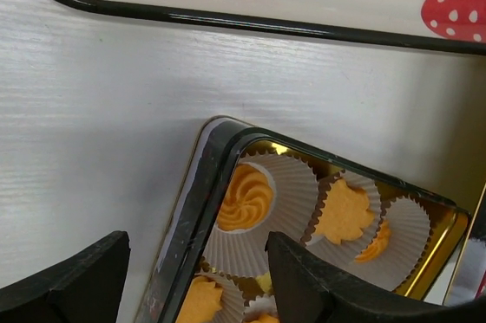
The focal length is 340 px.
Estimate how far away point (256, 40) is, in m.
0.18
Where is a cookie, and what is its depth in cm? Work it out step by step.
Position in the image: (245, 198)
Edges: (235, 231), (260, 171)
Size in the image = sqrt((260 - 235)**2 + (231 - 171)**2) = 65 px
True size ~ 3.9 cm
Depth = focal length * true size / size in the image = 340 * 3.9 / 65 = 20.4 cm
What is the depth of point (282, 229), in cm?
20.1
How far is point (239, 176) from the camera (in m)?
0.18
